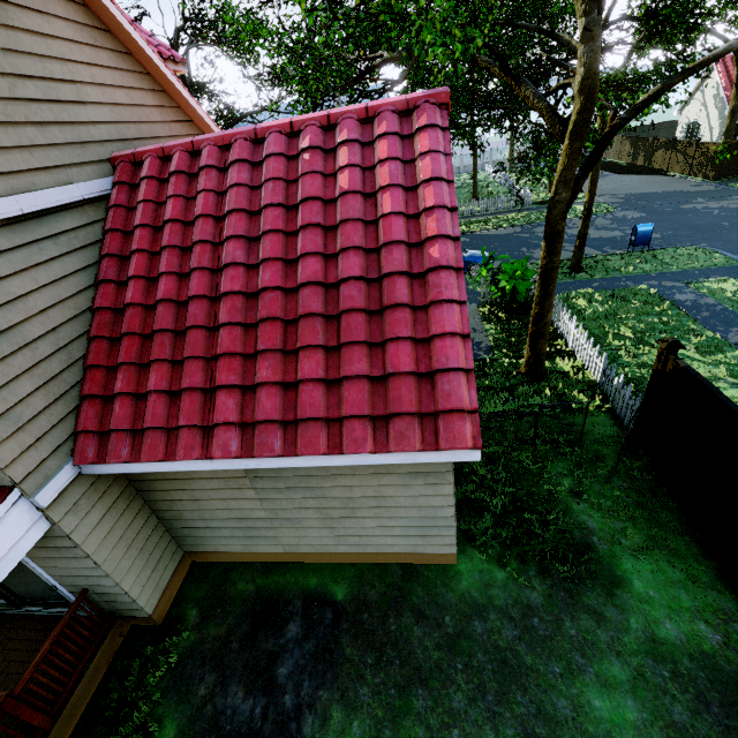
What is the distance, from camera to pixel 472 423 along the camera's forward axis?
411 centimetres

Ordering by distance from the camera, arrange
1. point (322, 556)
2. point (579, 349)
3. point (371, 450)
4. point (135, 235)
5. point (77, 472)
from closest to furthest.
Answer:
point (371, 450) < point (77, 472) < point (135, 235) < point (322, 556) < point (579, 349)

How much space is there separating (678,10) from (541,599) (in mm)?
15774

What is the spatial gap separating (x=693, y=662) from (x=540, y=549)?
2106 mm

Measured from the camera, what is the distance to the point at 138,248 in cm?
536

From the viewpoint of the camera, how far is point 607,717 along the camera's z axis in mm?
4430

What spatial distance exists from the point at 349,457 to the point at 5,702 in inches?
204

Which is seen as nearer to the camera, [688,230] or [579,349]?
[579,349]

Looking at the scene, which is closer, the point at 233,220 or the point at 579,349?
the point at 233,220

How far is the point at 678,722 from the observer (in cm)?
429

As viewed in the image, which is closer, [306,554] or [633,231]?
[306,554]

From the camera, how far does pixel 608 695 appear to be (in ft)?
15.0

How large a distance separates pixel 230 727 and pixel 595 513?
6.55 metres

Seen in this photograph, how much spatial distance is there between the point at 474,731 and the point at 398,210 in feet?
21.7

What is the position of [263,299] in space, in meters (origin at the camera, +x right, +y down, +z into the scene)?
(-1.38, -0.92, 4.84)

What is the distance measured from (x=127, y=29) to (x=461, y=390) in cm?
800

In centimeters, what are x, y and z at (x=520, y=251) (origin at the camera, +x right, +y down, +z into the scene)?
(794, -613, 1933)

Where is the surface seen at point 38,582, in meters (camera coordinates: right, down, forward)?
(-6.11, 3.96, 6.83)

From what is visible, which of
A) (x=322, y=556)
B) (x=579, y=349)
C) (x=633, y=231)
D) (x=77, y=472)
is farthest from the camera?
(x=633, y=231)

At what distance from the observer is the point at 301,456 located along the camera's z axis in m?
4.30

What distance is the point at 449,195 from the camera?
475cm

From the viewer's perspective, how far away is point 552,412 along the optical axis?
8859mm

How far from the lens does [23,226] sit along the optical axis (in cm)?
455
